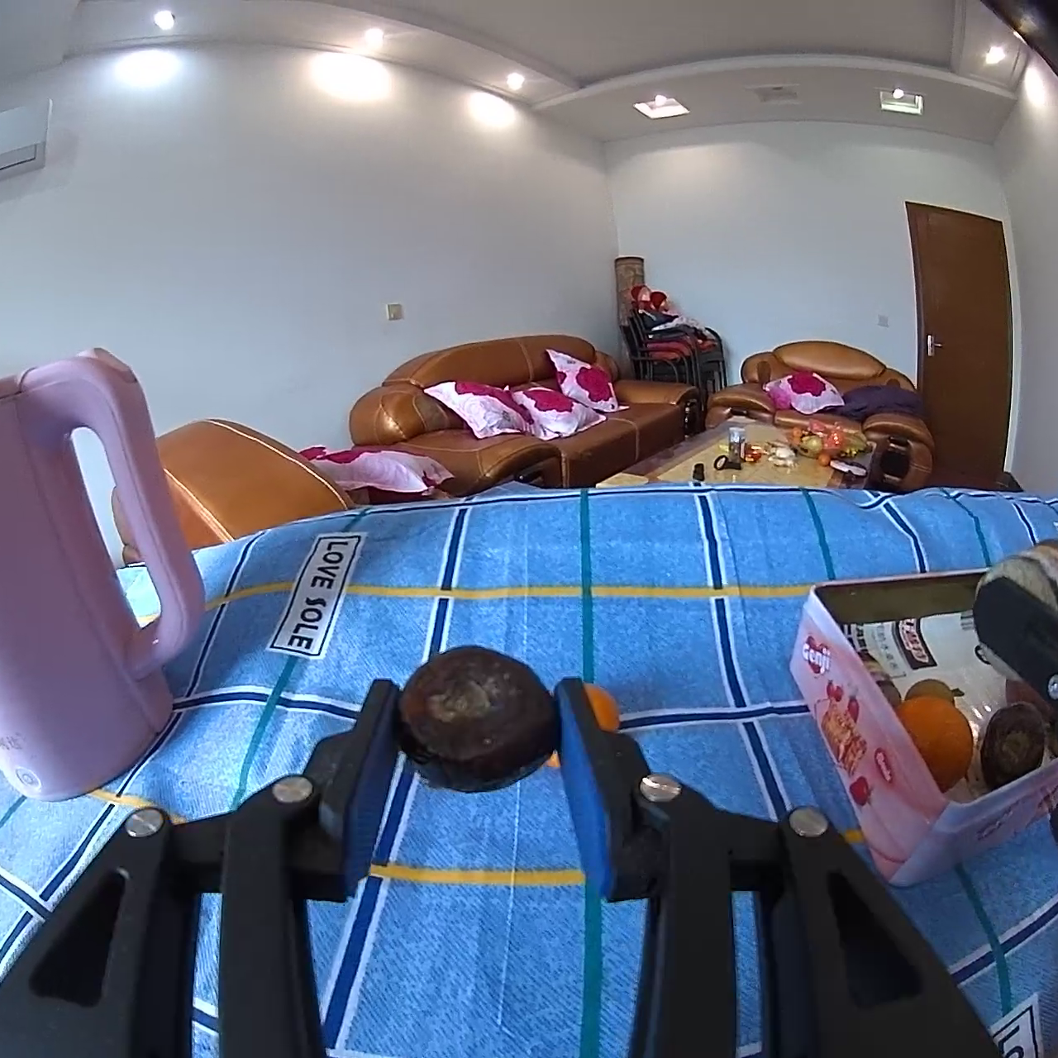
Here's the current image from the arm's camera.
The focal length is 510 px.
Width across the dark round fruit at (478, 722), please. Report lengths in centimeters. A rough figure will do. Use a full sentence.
The true width of the dark round fruit at (478, 722) is 3 cm.
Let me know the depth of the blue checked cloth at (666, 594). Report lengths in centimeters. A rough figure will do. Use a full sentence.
From the viewpoint of this photo, the blue checked cloth at (666, 594) is 27 cm away.
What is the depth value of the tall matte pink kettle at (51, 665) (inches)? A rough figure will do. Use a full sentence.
The estimated depth of the tall matte pink kettle at (51, 665) from the camera is 7 in.
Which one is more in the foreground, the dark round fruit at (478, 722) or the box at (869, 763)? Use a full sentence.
Between the dark round fruit at (478, 722) and the box at (869, 763), the one that comes first in depth is the dark round fruit.
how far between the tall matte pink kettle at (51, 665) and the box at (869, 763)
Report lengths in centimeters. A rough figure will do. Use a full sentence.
The distance separating the tall matte pink kettle at (51, 665) and the box at (869, 763) is roughly 37 cm.
